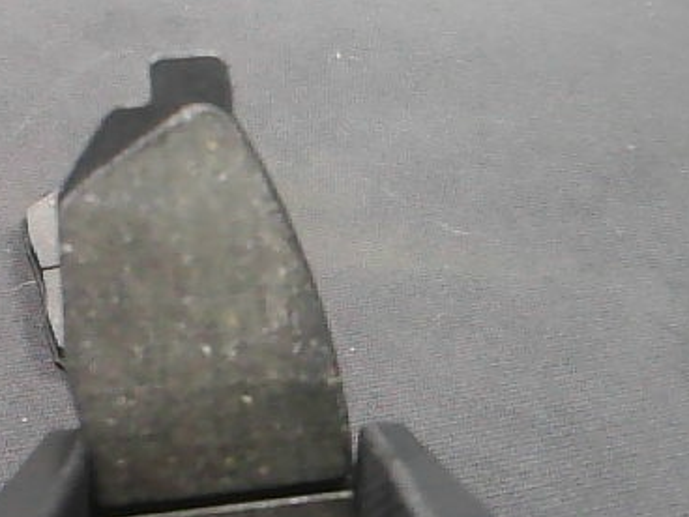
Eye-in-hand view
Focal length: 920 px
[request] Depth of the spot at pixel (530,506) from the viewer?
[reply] That's 39.6 cm.
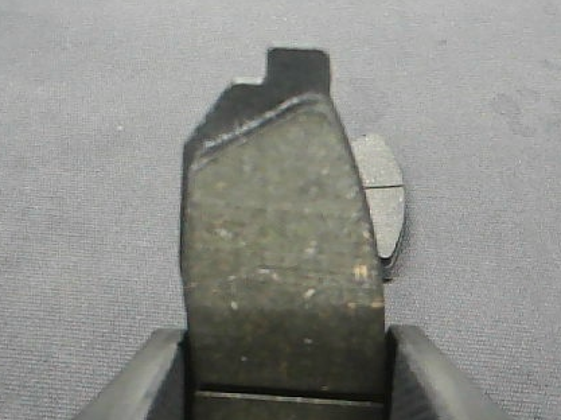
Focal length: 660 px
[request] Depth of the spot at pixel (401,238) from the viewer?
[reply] That's 39.7 cm.
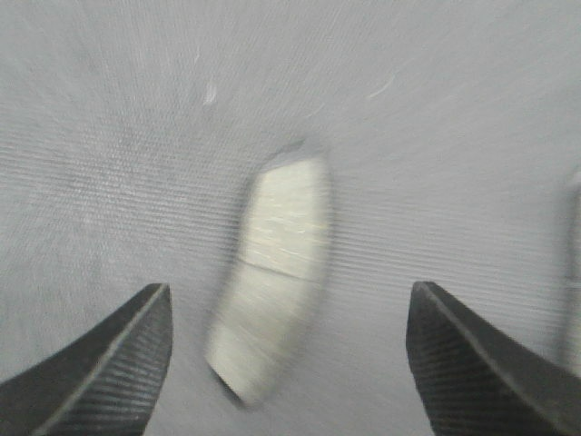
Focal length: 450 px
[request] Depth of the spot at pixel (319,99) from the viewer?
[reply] That's 21.3 cm.
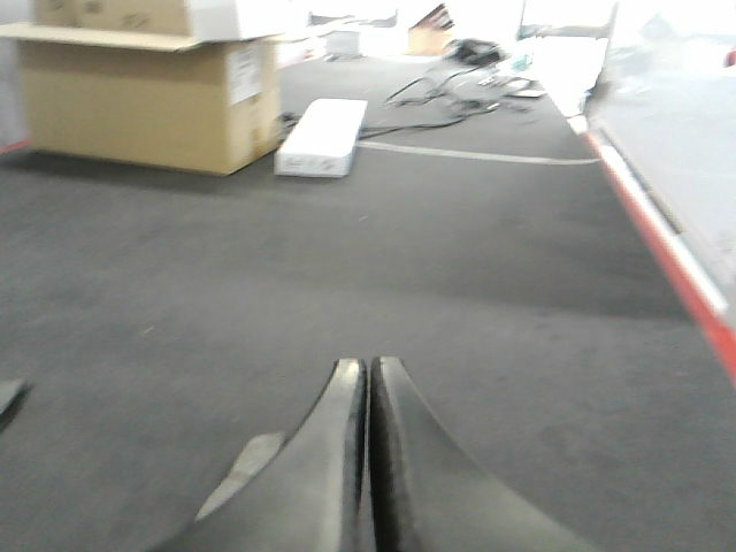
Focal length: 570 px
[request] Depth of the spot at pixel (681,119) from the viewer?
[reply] That's 99.7 cm.
